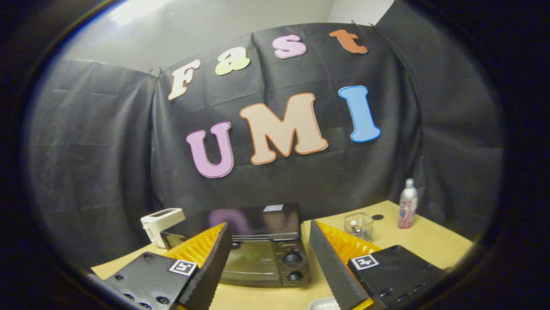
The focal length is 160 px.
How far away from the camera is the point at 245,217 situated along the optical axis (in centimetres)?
37.9

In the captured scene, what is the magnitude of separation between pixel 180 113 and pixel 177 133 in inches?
5.89

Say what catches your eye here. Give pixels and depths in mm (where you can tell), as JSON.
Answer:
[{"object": "small white appliance", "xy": [161, 223], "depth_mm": 479}, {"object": "wooden table", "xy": [424, 239]}, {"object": "black toaster oven", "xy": [256, 246], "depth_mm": 243}, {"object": "clear glass cup", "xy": [359, 225]}, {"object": "pink-and-white bottle", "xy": [407, 204]}]

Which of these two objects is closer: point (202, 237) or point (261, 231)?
point (202, 237)

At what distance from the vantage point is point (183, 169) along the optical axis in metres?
0.838

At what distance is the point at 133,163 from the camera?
697mm

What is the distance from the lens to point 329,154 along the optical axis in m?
0.698

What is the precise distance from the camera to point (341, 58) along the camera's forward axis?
2.220 feet

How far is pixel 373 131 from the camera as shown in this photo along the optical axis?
2.150ft

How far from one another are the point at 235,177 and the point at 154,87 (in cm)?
108.0

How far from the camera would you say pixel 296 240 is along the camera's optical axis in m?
0.233

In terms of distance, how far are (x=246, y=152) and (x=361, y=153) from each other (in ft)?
1.783

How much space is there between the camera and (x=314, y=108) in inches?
27.79

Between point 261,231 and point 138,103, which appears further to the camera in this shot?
point 138,103

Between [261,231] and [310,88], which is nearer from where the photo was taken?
[261,231]

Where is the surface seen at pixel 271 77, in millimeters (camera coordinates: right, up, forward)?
(-16, 460, 750)

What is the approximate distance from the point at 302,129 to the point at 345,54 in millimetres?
586

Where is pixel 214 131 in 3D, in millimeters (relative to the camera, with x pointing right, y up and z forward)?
(-312, 140, 799)
